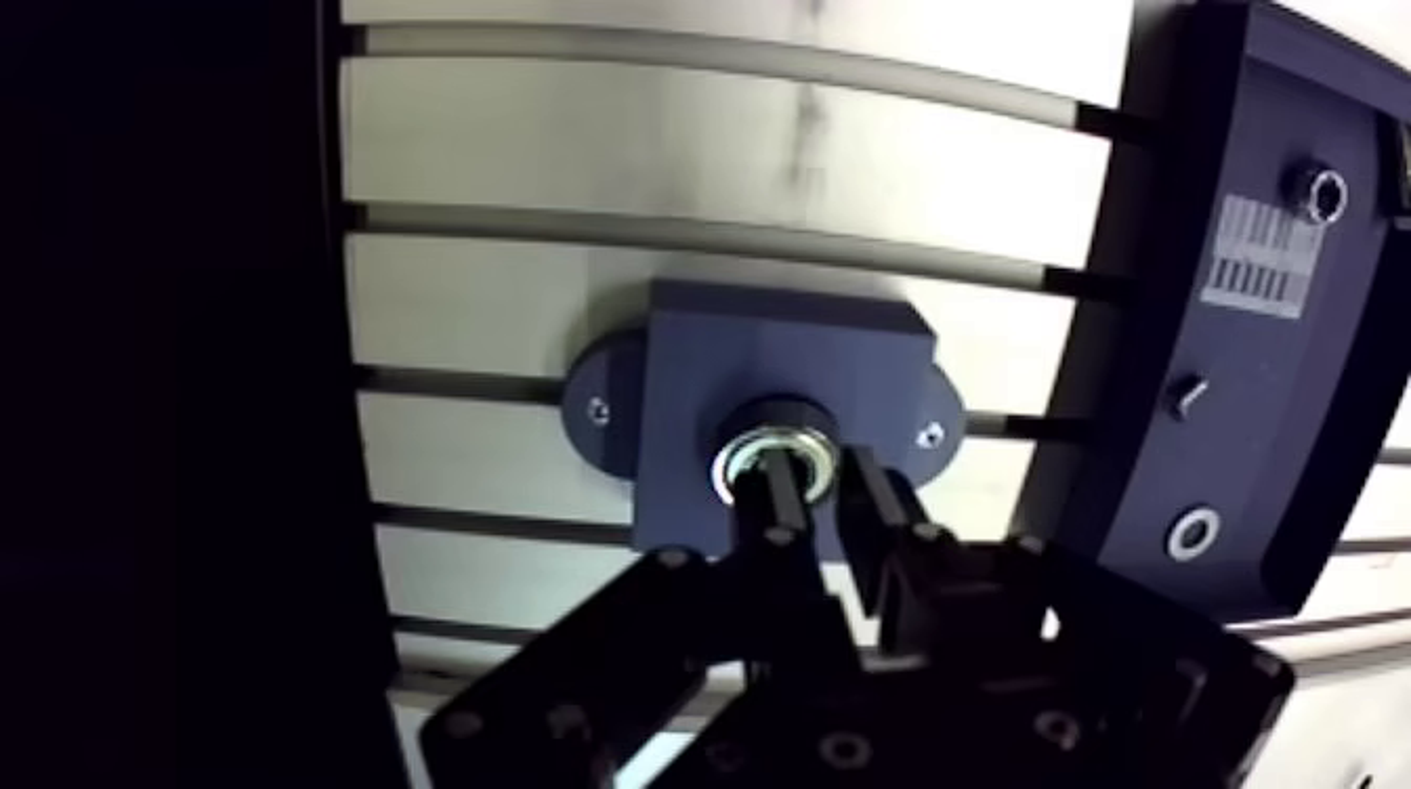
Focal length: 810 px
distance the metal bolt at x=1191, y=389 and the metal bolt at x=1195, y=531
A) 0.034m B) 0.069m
B
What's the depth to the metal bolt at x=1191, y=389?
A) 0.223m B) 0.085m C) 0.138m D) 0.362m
A
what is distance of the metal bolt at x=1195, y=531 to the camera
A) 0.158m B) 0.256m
B
